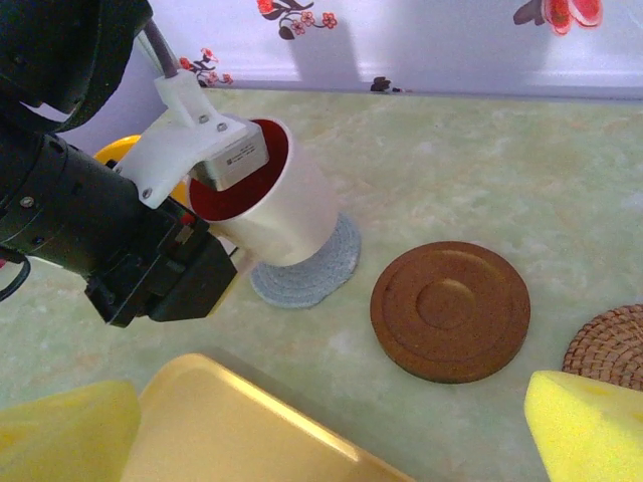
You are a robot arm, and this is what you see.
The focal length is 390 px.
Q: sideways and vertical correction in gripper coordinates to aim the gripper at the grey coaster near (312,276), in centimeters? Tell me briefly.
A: It's 1.2 cm left and 9.6 cm down.
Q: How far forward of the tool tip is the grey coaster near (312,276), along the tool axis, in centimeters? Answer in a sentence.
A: Projected onto the approach axis, the distance from the fingertips to the grey coaster near (312,276) comes to 22.3 cm.
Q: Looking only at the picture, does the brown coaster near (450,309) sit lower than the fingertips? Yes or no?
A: No.
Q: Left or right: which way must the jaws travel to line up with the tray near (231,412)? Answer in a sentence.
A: Relative to the end effector, the tray near (231,412) falls on the left.
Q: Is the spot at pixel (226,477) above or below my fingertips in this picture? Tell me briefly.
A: In the picture, the spot at pixel (226,477) is below the fingertips.
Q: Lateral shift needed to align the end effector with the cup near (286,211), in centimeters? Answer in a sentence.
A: The lateral move that lines the hand up with the cup near (286,211) is 2.6 cm left.
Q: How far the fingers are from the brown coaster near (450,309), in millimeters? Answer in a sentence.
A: The gap between the jaw tips and the brown coaster near (450,309) is about 206 mm.
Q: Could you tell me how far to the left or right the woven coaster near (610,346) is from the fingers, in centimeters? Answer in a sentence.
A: The side-to-side move that centers the gripper on the woven coaster near (610,346) is 17.1 cm right.
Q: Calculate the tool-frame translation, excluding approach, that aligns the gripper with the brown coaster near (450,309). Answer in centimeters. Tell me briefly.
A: Move the gripper 8.8 cm right and 8.9 cm down.
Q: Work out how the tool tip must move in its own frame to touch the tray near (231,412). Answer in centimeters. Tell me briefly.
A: It's 7.0 cm left, 16.0 cm down and 13.7 cm forward.
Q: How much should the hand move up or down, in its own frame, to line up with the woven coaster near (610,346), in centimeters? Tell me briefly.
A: Move 8.4 cm down.
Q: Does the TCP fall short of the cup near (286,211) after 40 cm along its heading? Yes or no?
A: no
